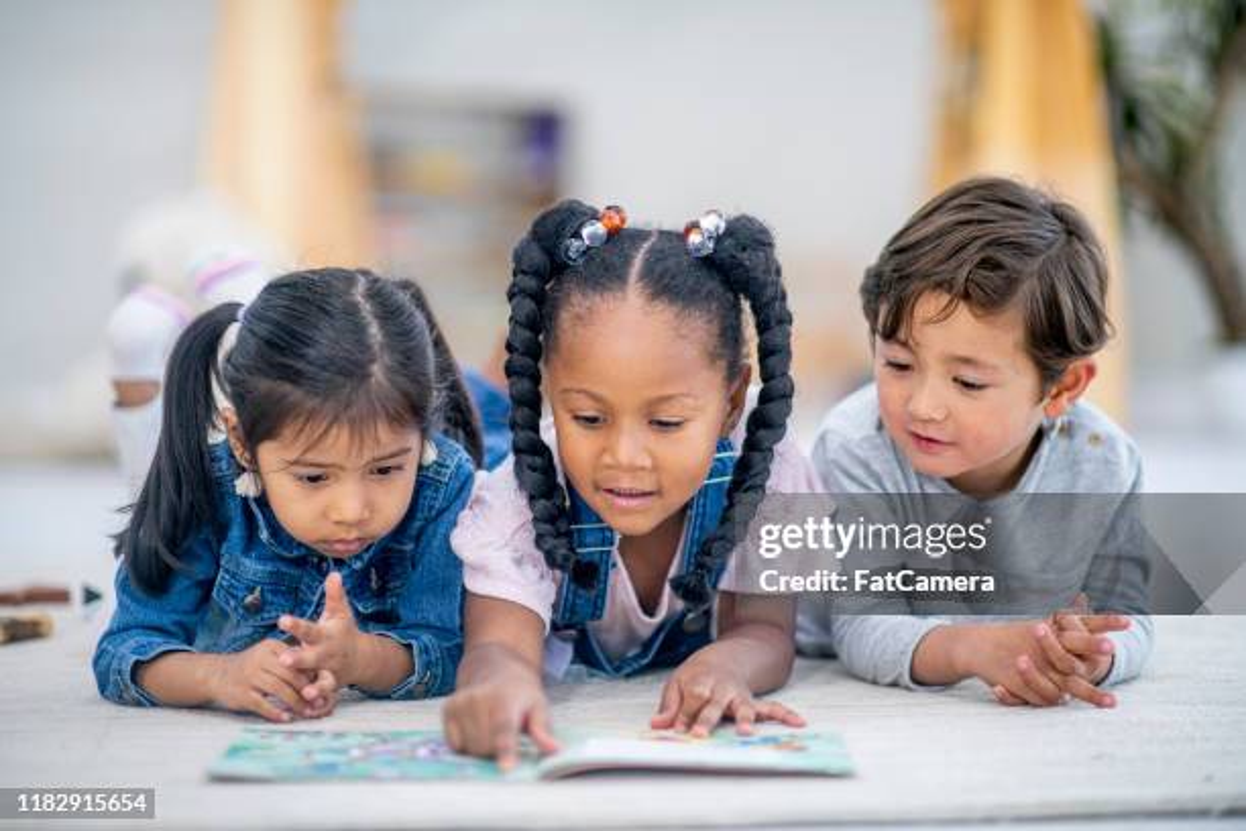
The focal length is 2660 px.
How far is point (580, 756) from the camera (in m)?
1.46
